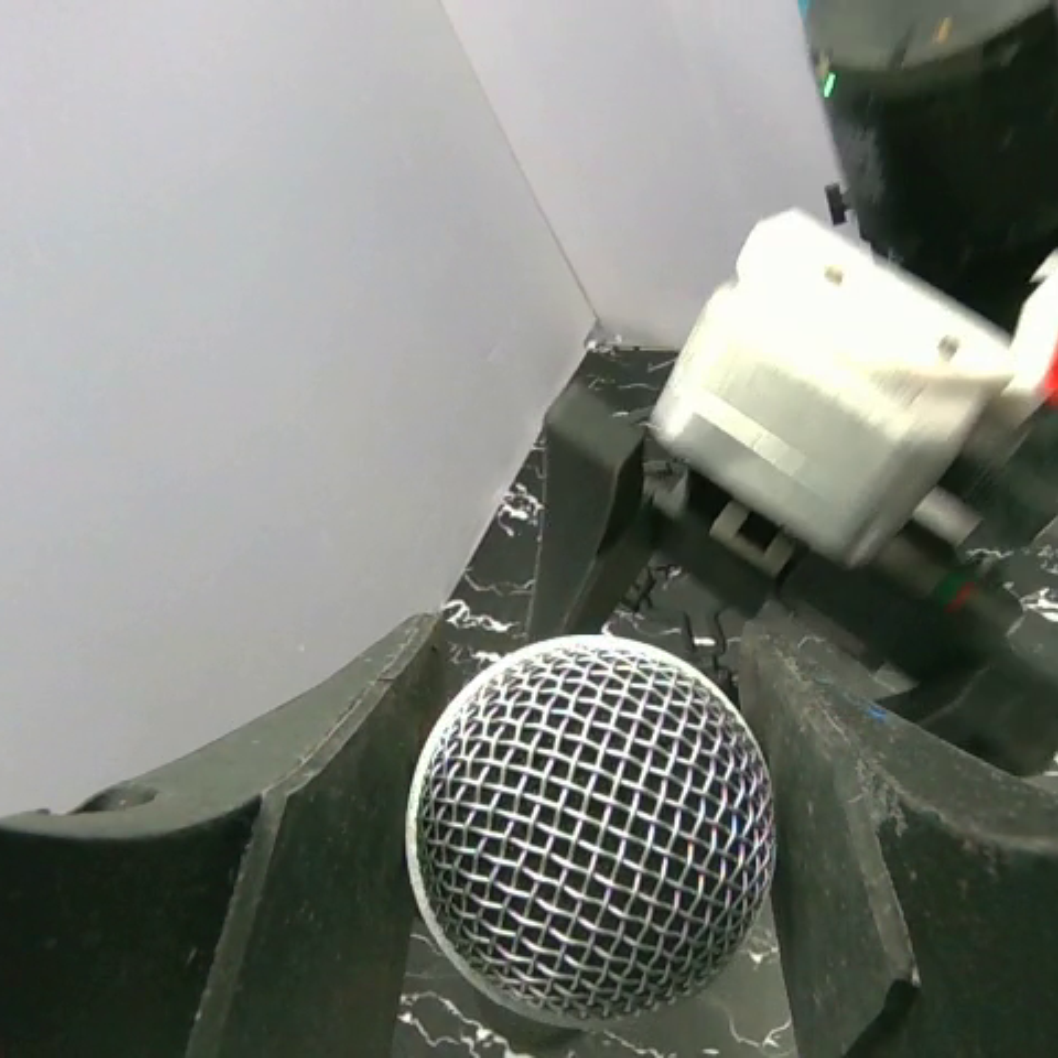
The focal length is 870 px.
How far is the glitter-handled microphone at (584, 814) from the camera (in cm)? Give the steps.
Real size ≈ 4.9 cm
Edge pixels: (529, 647), (649, 1009)
Apparent size = √((649 − 529)² + (1009 − 647)²) = 381 px
Depth = focal length × real size / apparent size = 870 × 4.9 / 381 = 11.2 cm
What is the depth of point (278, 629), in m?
0.751
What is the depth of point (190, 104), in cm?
62.0
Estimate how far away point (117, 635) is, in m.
0.632
